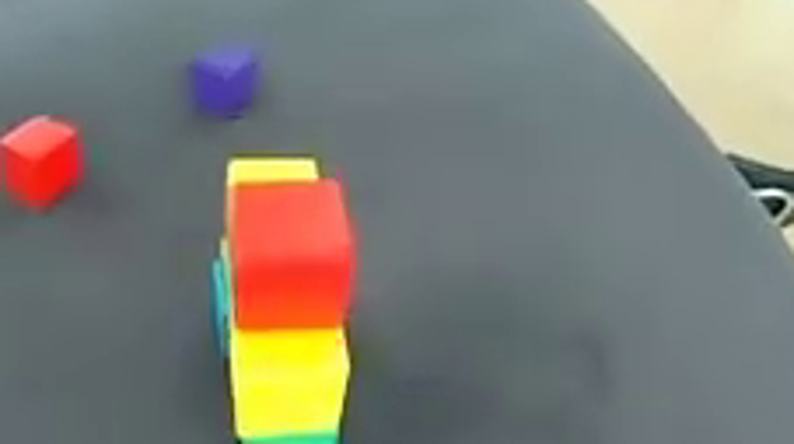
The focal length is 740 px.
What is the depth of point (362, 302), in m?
0.328
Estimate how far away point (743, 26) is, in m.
2.569
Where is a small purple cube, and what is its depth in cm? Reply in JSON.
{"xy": [225, 75], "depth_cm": 39.8}
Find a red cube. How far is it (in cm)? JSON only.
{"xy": [36, 162], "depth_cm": 33.4}
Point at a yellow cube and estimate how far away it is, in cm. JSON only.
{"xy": [288, 372], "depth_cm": 19.9}
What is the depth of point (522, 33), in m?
0.523
